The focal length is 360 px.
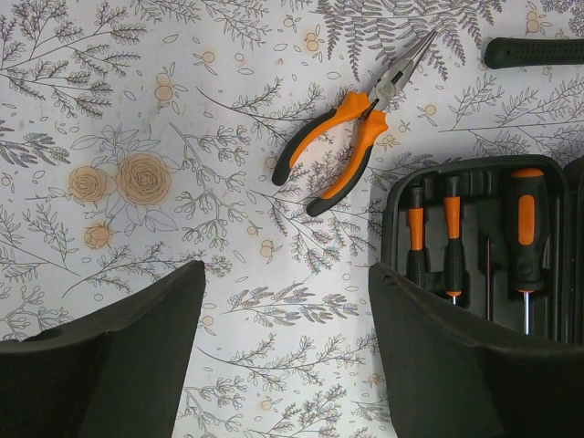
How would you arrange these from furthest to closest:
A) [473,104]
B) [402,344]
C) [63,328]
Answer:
[473,104], [402,344], [63,328]

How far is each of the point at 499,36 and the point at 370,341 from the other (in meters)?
0.271

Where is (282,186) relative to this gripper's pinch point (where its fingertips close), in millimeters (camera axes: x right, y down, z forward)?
(-5, -47, 128)

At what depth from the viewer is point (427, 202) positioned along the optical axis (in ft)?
0.868

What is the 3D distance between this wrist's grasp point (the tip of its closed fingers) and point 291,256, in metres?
0.136

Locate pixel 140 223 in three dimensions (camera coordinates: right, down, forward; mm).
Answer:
(-117, 0, 269)

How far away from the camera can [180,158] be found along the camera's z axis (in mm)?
266

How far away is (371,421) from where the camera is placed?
0.311m

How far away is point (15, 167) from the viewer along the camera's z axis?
254mm

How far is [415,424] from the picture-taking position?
93mm

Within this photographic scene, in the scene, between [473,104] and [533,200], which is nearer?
[533,200]

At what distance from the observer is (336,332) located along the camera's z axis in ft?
0.975

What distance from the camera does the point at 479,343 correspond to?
0.065 meters

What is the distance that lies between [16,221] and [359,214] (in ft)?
0.848

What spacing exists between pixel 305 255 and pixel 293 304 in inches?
1.62

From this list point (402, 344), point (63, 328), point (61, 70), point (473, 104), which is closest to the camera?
point (63, 328)

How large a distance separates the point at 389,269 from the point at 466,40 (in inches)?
9.60

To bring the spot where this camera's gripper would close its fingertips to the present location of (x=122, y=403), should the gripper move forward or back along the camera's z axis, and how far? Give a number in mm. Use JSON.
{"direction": "back", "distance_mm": 72}

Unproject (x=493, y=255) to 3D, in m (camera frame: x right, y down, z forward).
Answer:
(0.157, 0.025, 0.278)

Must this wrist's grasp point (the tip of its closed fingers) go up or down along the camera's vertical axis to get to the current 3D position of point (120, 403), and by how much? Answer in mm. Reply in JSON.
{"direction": "down", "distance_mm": 21}

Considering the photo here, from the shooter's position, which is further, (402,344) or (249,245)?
(249,245)

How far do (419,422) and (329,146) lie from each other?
218 mm

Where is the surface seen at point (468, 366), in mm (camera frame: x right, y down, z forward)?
(32, 26, 65)

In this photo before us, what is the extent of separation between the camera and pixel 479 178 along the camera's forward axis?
0.877 feet

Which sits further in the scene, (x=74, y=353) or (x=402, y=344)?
(x=402, y=344)

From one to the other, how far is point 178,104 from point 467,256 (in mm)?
249

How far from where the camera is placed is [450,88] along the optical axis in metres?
0.282
